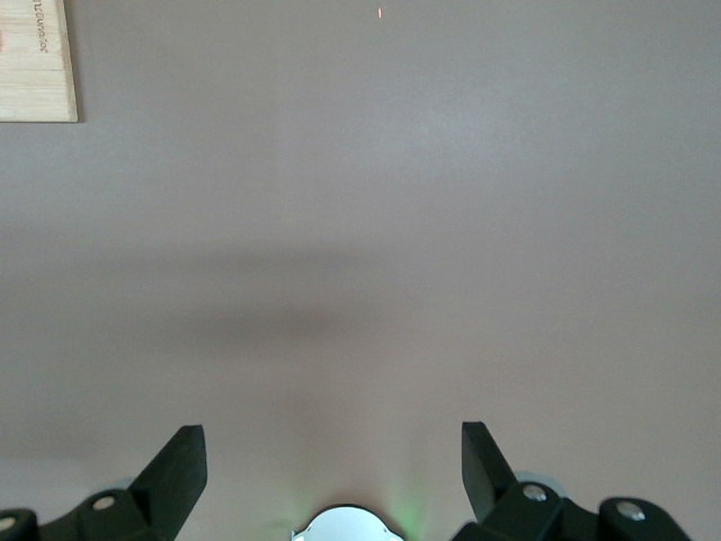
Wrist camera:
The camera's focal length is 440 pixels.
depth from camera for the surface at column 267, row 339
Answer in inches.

around 25.9 in

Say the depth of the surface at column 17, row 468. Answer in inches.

around 28.4 in

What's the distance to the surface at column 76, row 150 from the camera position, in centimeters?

around 60.4 cm

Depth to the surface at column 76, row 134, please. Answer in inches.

around 23.6 in

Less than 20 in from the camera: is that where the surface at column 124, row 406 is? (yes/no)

no

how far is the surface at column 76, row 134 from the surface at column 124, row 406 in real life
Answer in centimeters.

around 41.6 cm

